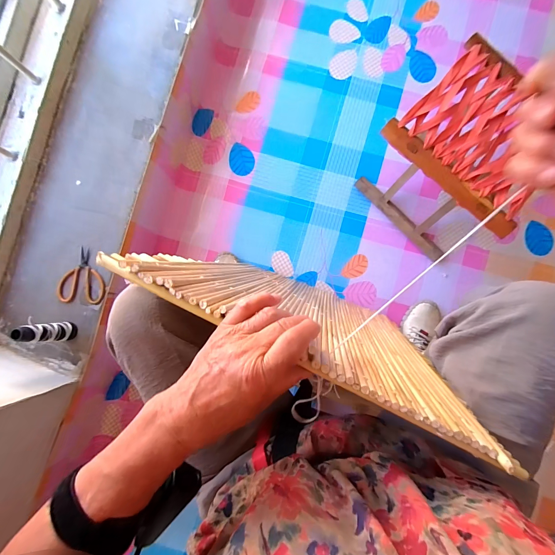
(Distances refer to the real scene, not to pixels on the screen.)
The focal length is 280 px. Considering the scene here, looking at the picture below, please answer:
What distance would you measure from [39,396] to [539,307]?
2.534 feet

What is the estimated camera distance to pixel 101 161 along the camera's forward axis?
0.618 m

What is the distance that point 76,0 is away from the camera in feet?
2.022

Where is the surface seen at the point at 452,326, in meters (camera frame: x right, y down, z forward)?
(0.256, 0.071, 0.399)

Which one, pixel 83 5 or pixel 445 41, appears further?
pixel 445 41

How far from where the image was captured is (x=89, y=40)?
2.061 ft

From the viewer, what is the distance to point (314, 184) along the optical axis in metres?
0.747

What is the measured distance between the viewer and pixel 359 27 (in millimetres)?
755

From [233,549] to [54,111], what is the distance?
80.6 cm

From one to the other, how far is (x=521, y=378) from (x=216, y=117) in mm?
834

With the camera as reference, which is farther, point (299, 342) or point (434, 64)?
point (434, 64)

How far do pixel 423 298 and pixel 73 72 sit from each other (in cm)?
92.7

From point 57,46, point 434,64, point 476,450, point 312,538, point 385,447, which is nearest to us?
point 312,538

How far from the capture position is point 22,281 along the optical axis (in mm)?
635

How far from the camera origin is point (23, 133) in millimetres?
604

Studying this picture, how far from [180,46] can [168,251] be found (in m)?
0.445

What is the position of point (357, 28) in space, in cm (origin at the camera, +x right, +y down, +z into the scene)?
(21.1, -64.6, 75.6)

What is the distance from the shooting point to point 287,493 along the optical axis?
240 mm

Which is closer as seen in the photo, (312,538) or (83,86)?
(312,538)

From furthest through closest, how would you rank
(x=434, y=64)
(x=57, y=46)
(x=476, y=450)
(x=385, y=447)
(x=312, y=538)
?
(x=434, y=64), (x=57, y=46), (x=385, y=447), (x=476, y=450), (x=312, y=538)

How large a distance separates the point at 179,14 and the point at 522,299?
2.710ft

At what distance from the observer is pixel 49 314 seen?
2.023 ft

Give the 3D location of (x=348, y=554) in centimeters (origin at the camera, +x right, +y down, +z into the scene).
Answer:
(4.8, 18.7, 18.2)
